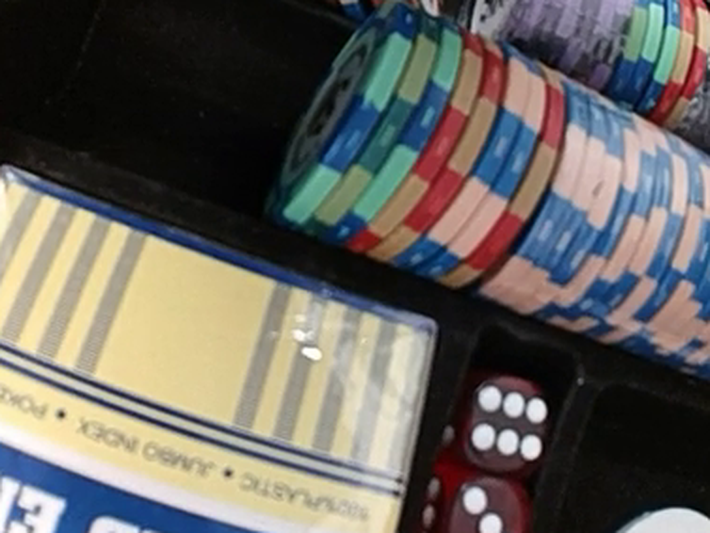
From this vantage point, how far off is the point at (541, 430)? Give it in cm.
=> 9.5 centimeters
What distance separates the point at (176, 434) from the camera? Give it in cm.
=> 7.2 centimeters
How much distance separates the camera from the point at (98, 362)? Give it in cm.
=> 7.1 centimeters
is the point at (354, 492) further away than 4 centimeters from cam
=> yep
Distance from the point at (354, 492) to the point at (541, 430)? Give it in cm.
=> 3.4 centimeters
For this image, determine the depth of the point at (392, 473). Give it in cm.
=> 7.9 centimeters
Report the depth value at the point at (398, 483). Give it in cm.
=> 8.0 centimeters
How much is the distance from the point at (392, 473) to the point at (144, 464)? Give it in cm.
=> 3.1 centimeters
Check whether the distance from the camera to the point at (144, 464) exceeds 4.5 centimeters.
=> yep
